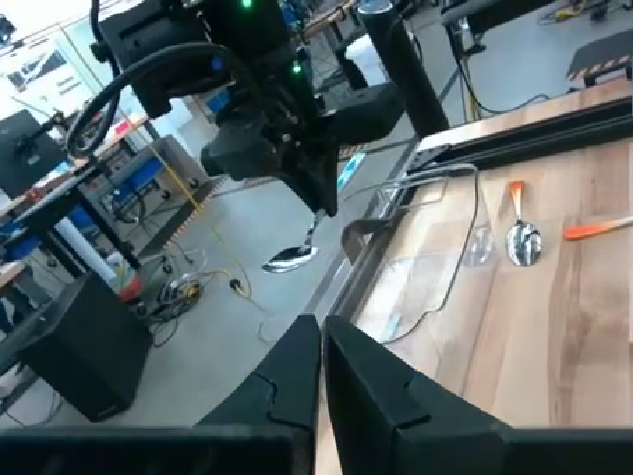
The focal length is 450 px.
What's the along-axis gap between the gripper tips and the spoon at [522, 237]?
approximately 14.3 inches
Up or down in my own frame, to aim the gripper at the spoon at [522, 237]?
down
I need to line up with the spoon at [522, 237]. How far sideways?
right 9.7 inches
